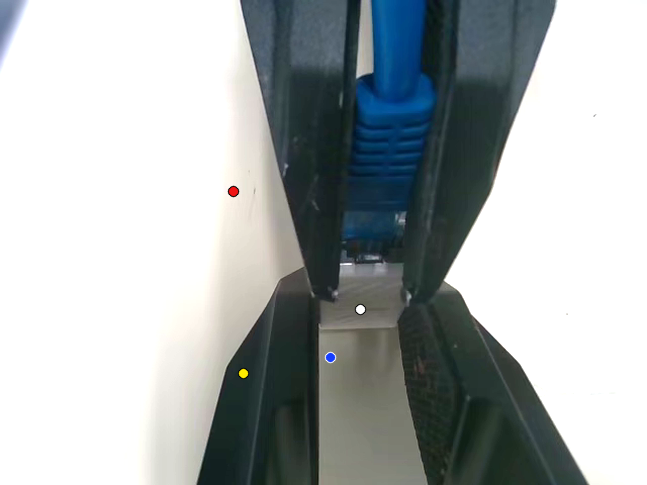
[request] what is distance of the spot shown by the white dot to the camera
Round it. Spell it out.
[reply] Three inches
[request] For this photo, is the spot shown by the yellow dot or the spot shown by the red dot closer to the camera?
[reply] The spot shown by the yellow dot
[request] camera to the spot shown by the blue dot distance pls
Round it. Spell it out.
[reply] Four inches
